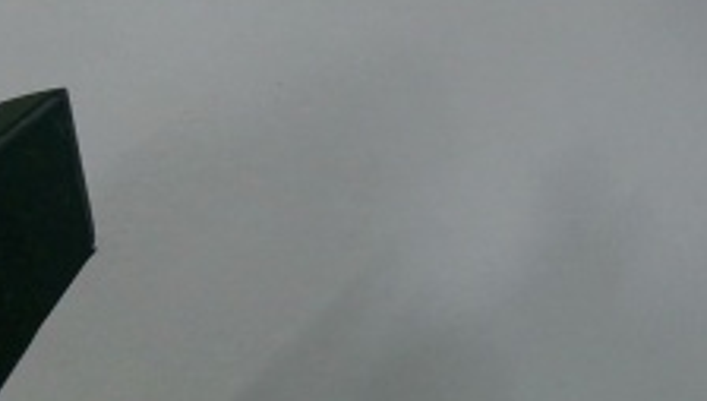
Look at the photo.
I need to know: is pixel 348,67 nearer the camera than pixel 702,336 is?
No
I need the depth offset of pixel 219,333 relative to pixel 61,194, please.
It's 5.4cm deeper.
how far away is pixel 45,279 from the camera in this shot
Close to 8.7cm.
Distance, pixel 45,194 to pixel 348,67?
It comes to 10.4cm.
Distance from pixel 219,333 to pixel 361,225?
That's roughly 3.7cm.
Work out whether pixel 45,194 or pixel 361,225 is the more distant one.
Farther: pixel 361,225
